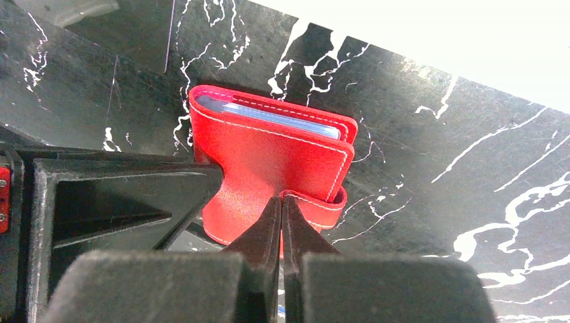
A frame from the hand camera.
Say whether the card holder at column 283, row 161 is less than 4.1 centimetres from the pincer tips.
yes
